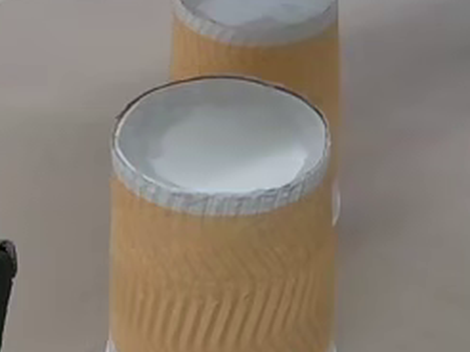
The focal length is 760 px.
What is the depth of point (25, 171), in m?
0.306
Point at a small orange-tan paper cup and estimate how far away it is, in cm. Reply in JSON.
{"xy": [224, 238], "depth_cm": 16.9}
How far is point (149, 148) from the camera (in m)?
0.175
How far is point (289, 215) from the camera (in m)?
0.170
